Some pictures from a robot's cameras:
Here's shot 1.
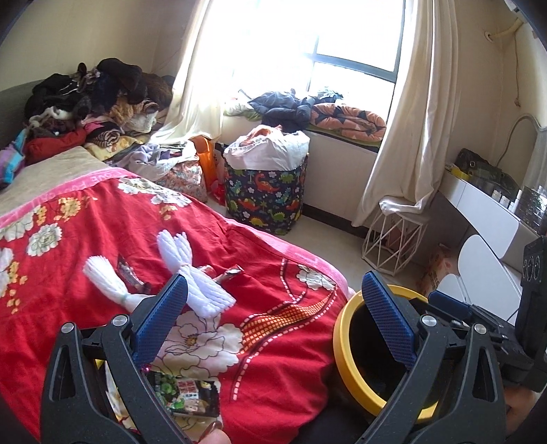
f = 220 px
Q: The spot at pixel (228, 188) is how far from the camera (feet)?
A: 4.4 feet.
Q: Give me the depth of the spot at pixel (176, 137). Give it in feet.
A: 4.7 feet.
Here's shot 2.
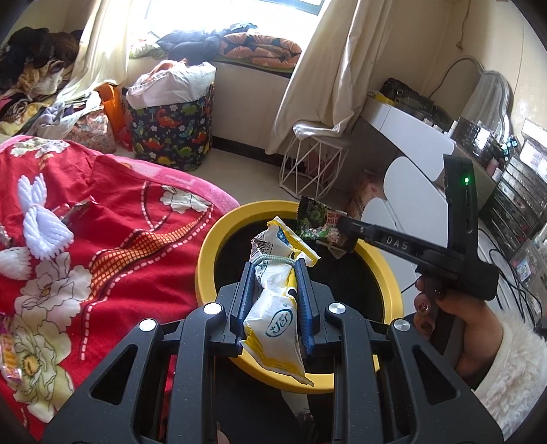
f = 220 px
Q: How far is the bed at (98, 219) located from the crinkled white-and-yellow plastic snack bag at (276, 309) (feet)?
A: 0.8 feet.
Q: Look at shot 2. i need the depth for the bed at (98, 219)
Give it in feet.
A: 0.7 feet.
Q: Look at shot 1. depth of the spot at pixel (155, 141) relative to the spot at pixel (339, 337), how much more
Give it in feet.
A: 3.5 feet.
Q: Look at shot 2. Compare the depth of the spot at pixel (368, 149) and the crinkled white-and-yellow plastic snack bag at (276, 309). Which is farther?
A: The spot at pixel (368, 149).
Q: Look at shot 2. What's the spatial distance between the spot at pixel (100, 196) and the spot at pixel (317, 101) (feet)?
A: 4.0 feet.
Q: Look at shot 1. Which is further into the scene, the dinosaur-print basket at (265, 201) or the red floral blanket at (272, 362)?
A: The dinosaur-print basket.
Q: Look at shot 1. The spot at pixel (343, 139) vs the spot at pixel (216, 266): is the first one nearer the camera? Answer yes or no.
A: No.
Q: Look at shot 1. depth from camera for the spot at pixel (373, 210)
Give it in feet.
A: 4.4 feet.
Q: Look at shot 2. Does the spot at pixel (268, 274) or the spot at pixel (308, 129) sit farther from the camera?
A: The spot at pixel (308, 129).
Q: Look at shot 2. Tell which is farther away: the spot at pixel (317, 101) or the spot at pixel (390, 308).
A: The spot at pixel (317, 101).
